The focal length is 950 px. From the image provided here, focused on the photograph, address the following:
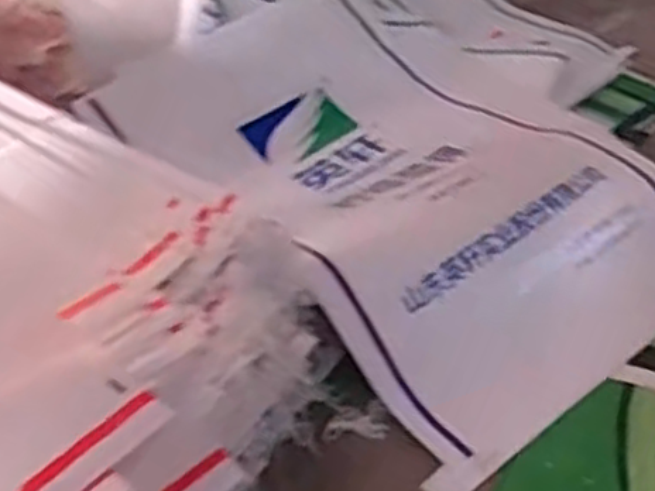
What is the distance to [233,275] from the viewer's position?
81.5 cm

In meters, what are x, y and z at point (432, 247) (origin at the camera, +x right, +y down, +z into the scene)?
(0.121, 0.002, 1.092)

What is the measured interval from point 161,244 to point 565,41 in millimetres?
963

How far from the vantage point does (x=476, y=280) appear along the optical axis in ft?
3.554

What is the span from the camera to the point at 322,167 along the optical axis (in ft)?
4.295

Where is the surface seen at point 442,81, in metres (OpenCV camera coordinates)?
(0.173, -0.246, 1.426)

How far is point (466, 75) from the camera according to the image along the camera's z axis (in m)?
1.445

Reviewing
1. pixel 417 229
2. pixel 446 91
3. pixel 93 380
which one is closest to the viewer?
pixel 93 380

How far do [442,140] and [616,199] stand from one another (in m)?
0.268

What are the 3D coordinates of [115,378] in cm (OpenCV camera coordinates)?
(-15.2, 9.6, 69.5)

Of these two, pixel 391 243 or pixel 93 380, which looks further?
pixel 391 243

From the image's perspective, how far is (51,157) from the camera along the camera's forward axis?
874 millimetres

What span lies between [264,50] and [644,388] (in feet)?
2.393

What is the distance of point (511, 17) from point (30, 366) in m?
1.154

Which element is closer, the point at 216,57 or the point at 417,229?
the point at 417,229

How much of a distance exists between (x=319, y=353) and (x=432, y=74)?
0.540 metres

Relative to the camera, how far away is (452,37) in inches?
60.77

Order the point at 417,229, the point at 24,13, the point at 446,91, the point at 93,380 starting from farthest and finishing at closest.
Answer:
1. the point at 446,91
2. the point at 24,13
3. the point at 417,229
4. the point at 93,380

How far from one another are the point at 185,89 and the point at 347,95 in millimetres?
240

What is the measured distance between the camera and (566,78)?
1497 mm

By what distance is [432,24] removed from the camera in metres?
1.564

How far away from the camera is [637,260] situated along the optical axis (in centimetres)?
114.8
